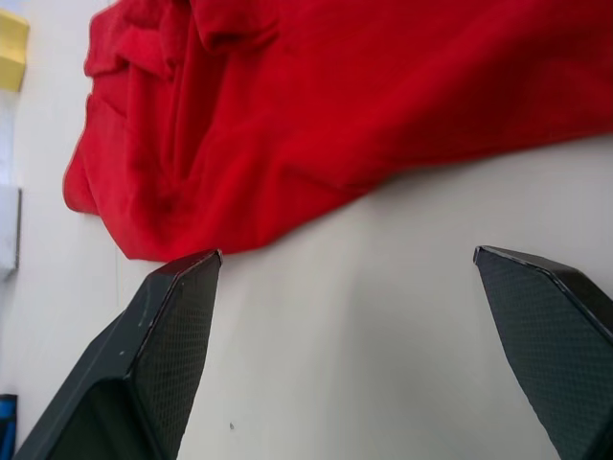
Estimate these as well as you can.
Could you tell me how far apart the spot at pixel (114, 78) and the spot at pixel (459, 76) really are? Tell me briefly.
Answer: About 24.8 centimeters, straight-line.
what's the gap in depth from the spot at pixel (198, 153) to the spot at pixel (114, 78)
Answer in a sentence.
Answer: The gap is 8.0 centimeters.
Estimate how far from the lens the spot at pixel (465, 77) is. Tell me briefly.
Answer: Around 9.4 centimeters.
